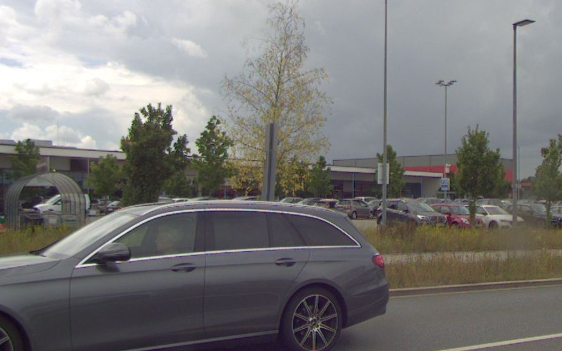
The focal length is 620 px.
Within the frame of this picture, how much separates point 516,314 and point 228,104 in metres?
11.5

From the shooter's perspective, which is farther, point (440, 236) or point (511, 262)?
point (440, 236)

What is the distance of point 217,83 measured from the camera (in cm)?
1825

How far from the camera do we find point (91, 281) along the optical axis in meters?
5.02

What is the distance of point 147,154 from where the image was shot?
21830 millimetres

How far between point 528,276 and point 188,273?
894cm

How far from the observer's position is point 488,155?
29.1 meters

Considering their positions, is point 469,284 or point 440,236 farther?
point 440,236

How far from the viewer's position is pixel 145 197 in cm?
2255

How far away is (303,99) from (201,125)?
21792 mm

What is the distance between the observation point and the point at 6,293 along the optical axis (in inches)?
190

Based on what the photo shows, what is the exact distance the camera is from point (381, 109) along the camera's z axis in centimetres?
2745

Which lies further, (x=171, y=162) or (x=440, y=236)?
(x=171, y=162)

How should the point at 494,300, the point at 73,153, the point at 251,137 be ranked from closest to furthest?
the point at 494,300
the point at 251,137
the point at 73,153

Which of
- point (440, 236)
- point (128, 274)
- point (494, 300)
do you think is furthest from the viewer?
point (440, 236)

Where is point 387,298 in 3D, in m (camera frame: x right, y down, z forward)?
(1.12, 1.24, 6.48)

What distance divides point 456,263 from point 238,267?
26.6 ft

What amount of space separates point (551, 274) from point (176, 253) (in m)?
9.61

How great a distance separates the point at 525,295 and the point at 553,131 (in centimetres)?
2338

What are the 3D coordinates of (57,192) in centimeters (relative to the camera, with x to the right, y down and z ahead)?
(-1646, 124, 4679)

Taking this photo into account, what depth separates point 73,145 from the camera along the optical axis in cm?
6523

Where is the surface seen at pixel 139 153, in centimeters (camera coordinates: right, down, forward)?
(-494, -71, 2203)

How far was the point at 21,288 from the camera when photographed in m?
4.83
